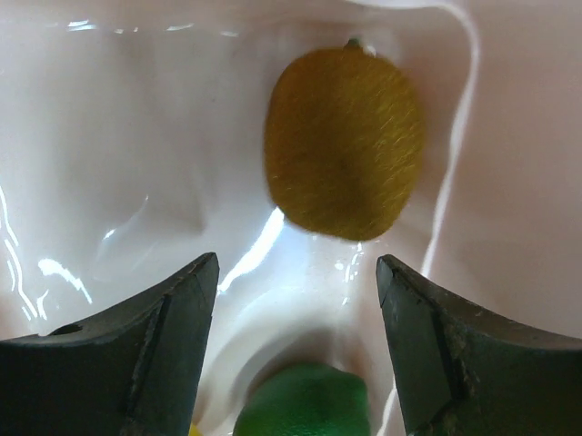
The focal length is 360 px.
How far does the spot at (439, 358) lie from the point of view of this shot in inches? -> 3.3
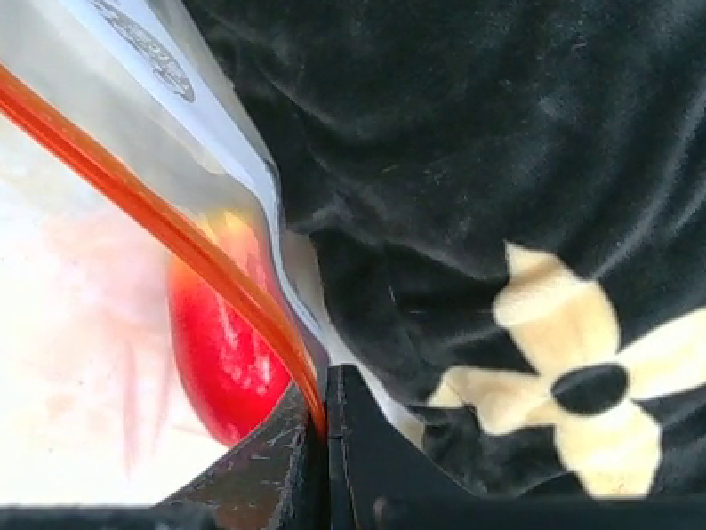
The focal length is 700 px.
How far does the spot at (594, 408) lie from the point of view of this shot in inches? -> 11.7
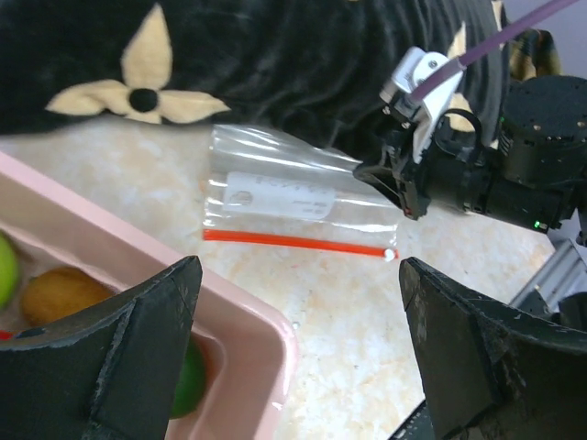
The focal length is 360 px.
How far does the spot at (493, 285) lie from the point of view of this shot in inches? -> 23.0
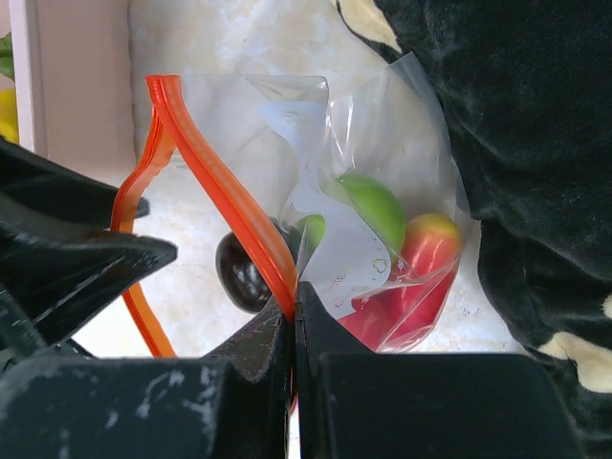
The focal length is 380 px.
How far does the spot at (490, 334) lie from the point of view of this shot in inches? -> 13.2
